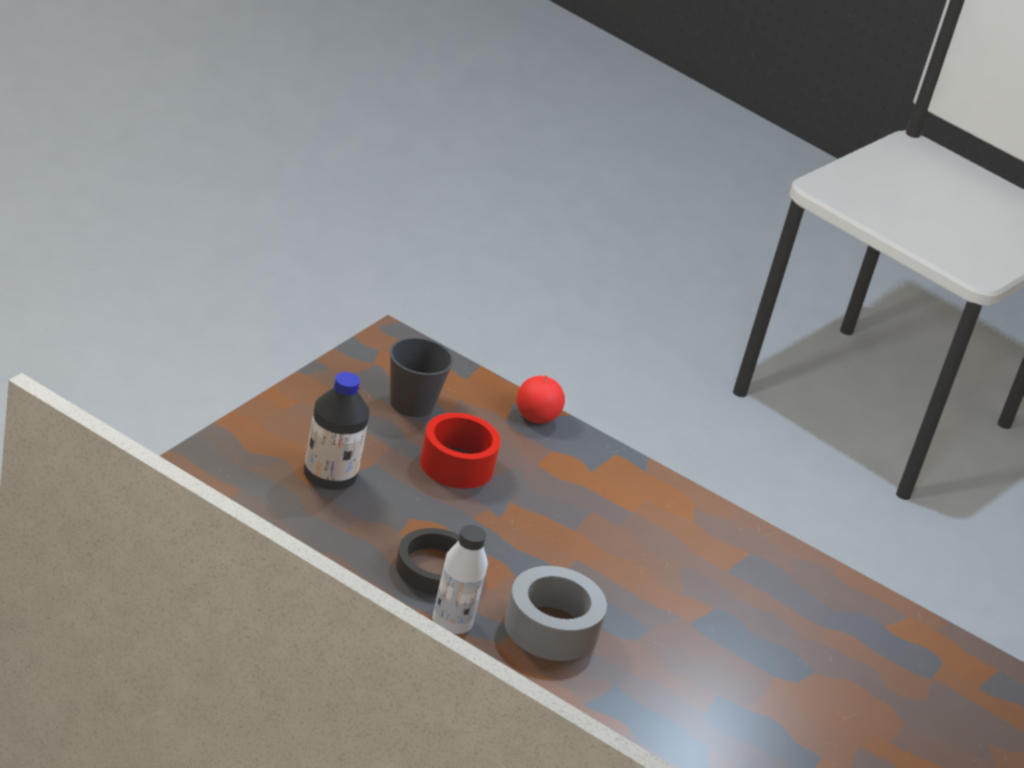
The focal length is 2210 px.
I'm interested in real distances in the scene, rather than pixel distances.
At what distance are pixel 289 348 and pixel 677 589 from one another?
1.514 metres

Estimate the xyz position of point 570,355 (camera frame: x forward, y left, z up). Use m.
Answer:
(4.225, -0.112, 0.054)

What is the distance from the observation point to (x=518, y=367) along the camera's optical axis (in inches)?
163.64

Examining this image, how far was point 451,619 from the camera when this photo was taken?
2.554 meters

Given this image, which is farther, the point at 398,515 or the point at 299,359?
the point at 299,359

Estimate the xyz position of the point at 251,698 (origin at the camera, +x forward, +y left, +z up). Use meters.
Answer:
(2.385, 0.281, -0.339)

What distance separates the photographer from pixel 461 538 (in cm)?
250.7

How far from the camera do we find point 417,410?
9.492ft

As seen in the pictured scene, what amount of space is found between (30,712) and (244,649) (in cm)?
40.3

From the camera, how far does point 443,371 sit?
2.861m

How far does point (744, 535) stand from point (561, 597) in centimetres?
31.8

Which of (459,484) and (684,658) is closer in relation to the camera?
(684,658)

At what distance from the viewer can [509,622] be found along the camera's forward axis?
2.578 meters

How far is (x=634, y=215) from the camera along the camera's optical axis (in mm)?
4717

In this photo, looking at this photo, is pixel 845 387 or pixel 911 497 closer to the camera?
pixel 911 497

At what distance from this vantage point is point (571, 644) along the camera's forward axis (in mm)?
2551

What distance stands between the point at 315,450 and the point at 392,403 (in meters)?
0.212
